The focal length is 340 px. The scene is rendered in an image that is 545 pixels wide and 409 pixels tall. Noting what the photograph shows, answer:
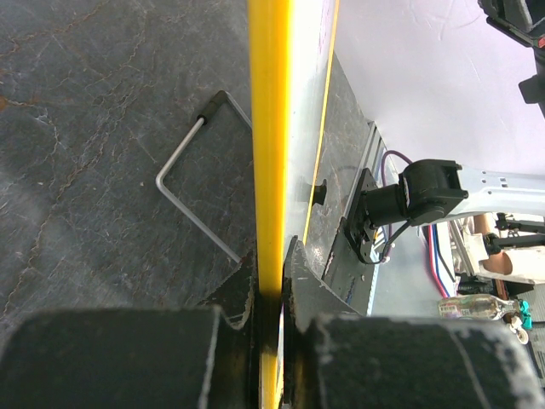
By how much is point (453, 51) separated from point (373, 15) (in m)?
0.17

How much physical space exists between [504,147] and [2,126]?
2.802 feet

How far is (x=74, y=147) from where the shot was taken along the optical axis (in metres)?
0.20

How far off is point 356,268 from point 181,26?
0.38m

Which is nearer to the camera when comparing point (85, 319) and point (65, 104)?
point (85, 319)

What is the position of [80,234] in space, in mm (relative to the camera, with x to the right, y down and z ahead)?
(-114, 17, 191)

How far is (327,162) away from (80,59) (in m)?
0.36

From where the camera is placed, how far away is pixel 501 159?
745 mm

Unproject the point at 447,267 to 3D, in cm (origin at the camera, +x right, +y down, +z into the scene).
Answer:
(49.9, 18.2, 97.6)

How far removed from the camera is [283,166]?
6.8 cm

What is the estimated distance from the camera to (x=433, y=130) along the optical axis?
0.76 m

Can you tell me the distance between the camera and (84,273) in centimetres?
18.8

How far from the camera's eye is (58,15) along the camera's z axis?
21.4 centimetres

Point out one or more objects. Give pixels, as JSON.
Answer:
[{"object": "wire stand", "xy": [181, 205]}]

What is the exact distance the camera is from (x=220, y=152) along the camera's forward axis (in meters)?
0.31

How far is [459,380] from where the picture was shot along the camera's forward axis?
3.0 centimetres

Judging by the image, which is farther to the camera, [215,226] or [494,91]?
[494,91]

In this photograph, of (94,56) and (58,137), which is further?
(94,56)
